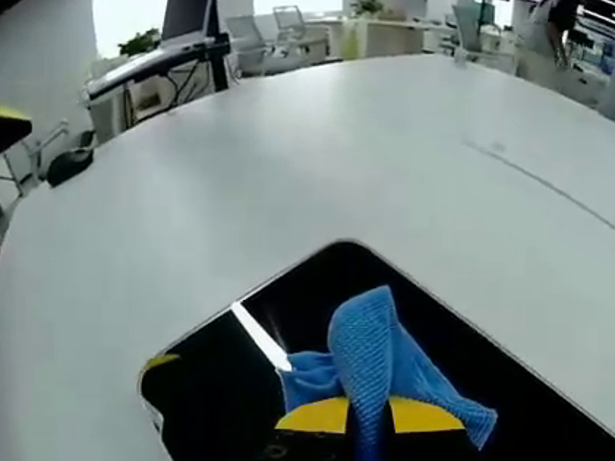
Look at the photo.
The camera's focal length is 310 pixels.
**Question:** Work out how far the white table located at <352, 180> is from the camera's viewpoint. In centimeters, please. Tell me briefly.
**Answer:** Estimated at 26.3 cm.

**Question:** How far back from the lens is the blue cloth located at <374, 356>? In centimeters, please. Tell me briefly.
**Answer:** 10.9 cm from the camera.

**Question:** how far behind the spot at <215, 319>, depth-wise, is the spot at <271, 92>? In centimeters, please. Tell me briefly.
**Answer:** 34.5 cm behind.

**Question:** Of the spot at <151, 237> and the spot at <504, 340>, which lies nearer to the camera? Answer in a sentence.
**Answer:** I'd say the spot at <504, 340>.

**Question:** Estimate depth: the spot at <194, 224>. In centimeters, please. Tell me briefly.
**Answer:** Around 24.0 cm.

**Question:** Out of the spot at <131, 142> and the spot at <243, 356>, which one is the farther away? Answer in a sentence.
**Answer:** That would be the spot at <131, 142>.

